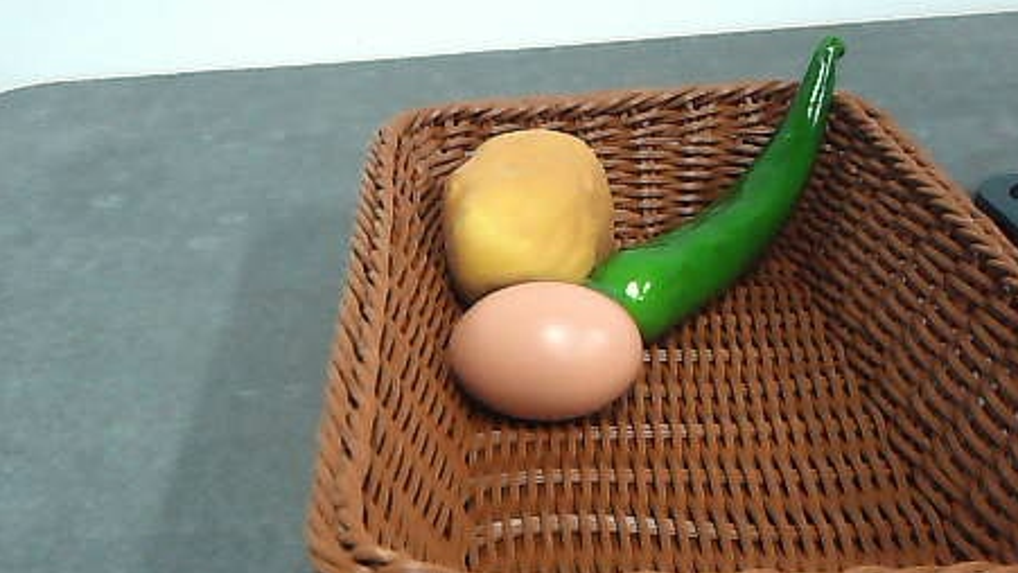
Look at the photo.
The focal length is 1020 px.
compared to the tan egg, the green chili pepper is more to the right in this shot.
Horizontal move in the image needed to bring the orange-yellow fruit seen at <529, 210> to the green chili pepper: right.
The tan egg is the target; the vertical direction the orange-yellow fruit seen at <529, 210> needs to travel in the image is down.
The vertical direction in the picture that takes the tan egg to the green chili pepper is up.
